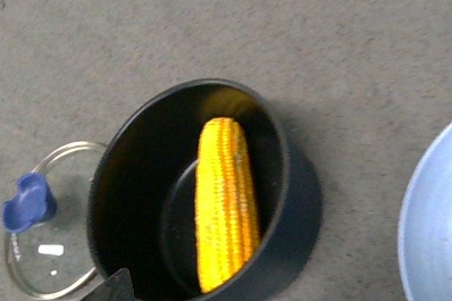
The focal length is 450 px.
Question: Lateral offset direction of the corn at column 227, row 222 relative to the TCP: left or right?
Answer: left

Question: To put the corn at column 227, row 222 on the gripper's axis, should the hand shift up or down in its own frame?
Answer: down

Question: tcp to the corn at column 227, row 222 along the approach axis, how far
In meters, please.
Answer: 0.202 m

